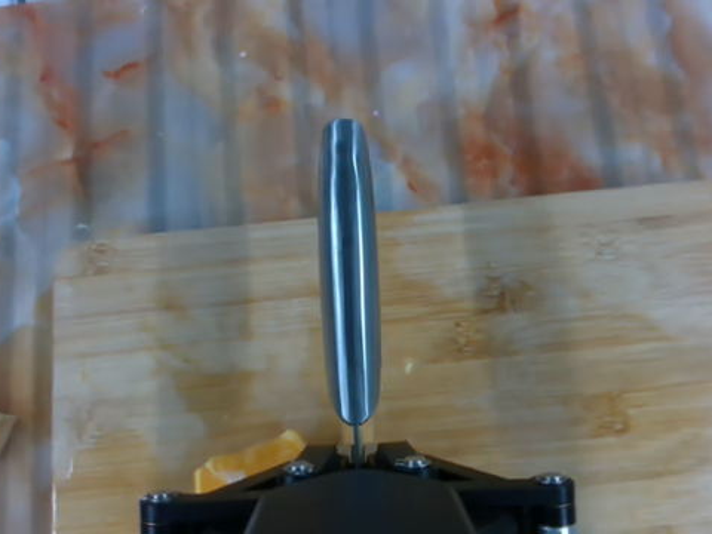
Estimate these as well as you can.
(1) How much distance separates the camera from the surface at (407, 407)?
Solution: 30.7 cm
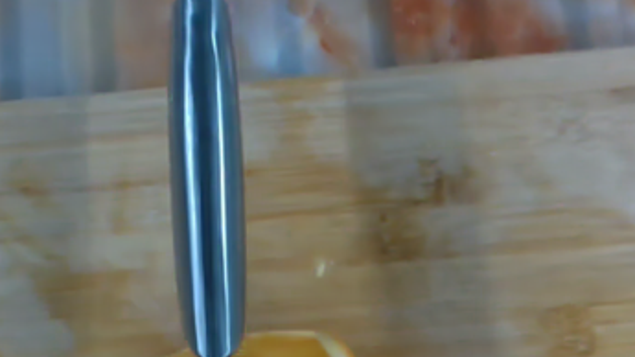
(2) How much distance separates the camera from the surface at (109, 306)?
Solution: 30.8 cm
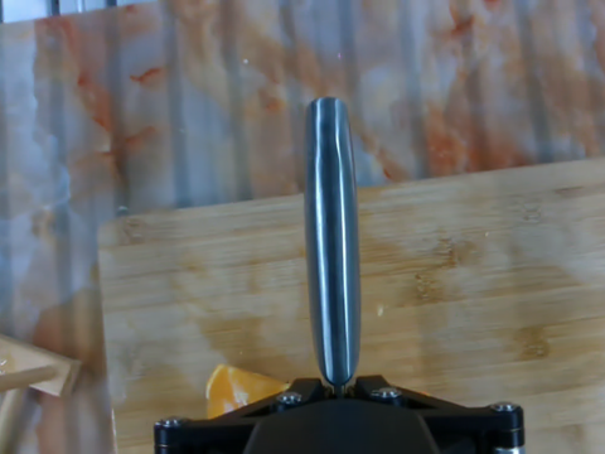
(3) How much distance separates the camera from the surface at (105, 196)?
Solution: 38.2 cm
